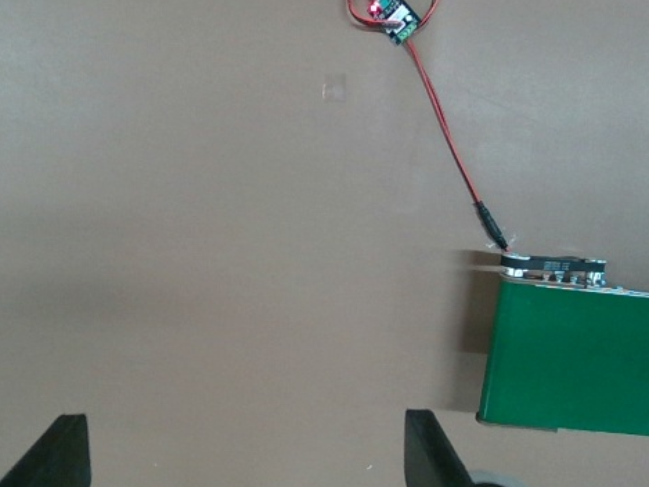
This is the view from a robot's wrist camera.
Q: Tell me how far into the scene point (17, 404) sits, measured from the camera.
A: 0.593 meters from the camera.
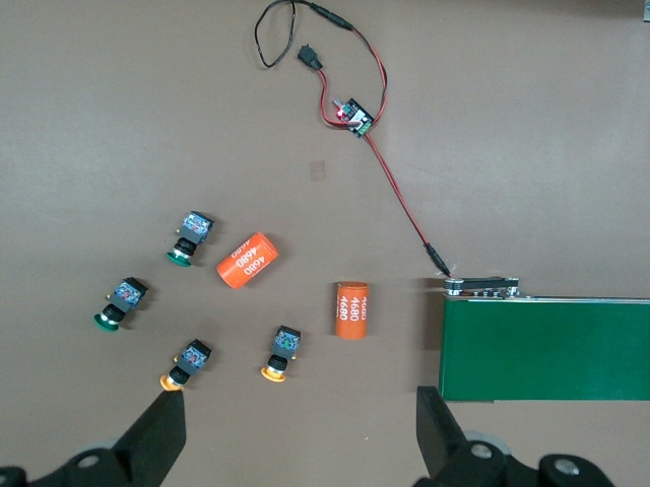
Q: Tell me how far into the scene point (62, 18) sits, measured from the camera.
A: 0.551 meters from the camera.
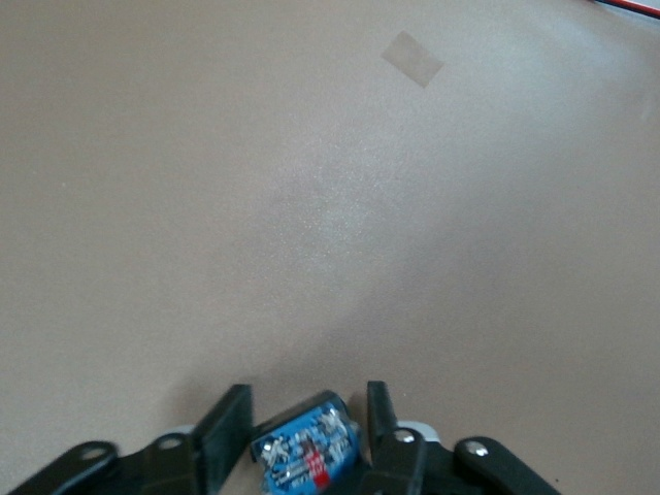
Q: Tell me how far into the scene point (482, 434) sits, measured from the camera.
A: 0.172 meters from the camera.
